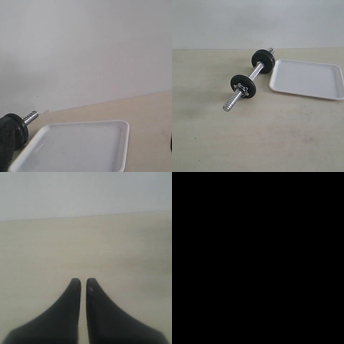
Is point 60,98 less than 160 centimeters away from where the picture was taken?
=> yes
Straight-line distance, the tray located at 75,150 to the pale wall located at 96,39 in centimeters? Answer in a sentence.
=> I get 32.8 centimeters.
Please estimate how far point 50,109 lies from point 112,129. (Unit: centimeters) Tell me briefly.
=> About 26.8 centimeters.
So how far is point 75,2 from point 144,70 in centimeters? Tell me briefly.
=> Roughly 29.8 centimeters in a straight line.
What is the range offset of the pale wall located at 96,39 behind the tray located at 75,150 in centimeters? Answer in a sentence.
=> The pale wall located at 96,39 sits 12.5 centimeters further back.
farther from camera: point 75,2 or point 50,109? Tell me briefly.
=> Probably point 50,109.
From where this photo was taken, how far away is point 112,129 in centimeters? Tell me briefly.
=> 55.0 centimeters, roughly.
